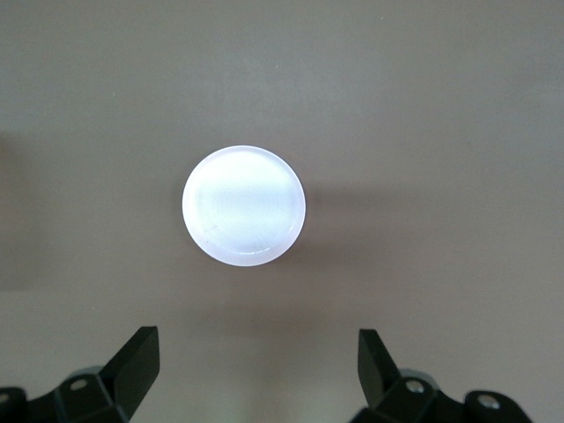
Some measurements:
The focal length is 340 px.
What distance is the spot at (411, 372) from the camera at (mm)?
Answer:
588
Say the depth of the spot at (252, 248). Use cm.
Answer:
54.3
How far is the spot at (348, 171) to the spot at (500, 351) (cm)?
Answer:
41.2
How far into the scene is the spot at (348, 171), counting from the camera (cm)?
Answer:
52.0
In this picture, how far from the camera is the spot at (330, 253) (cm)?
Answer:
54.8
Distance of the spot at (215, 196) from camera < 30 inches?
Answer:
Yes
